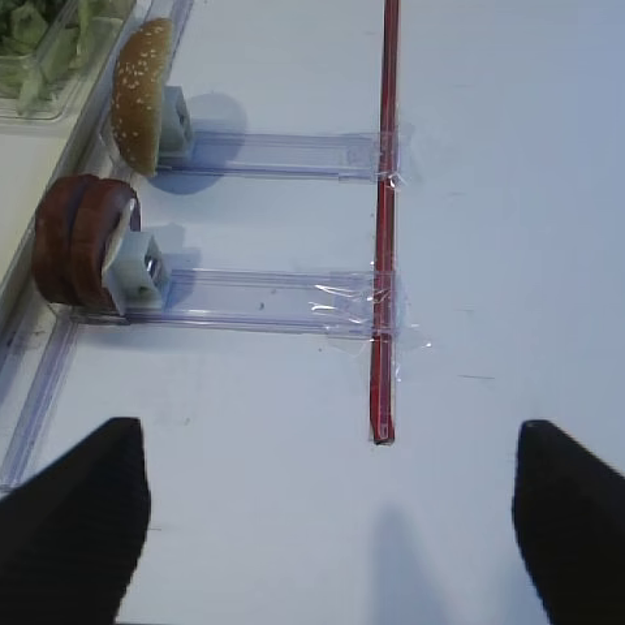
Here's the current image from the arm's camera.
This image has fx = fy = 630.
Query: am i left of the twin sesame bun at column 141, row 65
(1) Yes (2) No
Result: 2
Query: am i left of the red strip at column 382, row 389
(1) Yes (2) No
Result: 1
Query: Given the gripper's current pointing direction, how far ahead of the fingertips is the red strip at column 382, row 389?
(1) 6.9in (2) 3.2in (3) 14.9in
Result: 1
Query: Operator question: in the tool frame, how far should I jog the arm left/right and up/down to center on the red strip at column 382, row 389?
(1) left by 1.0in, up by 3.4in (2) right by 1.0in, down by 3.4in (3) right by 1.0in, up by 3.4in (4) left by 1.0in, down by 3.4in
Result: 2
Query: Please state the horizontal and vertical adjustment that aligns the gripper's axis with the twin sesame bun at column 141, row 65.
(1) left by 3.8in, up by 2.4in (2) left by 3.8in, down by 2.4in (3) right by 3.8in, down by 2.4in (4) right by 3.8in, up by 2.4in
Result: 1
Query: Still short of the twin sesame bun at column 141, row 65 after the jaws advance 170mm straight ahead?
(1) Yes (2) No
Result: 1
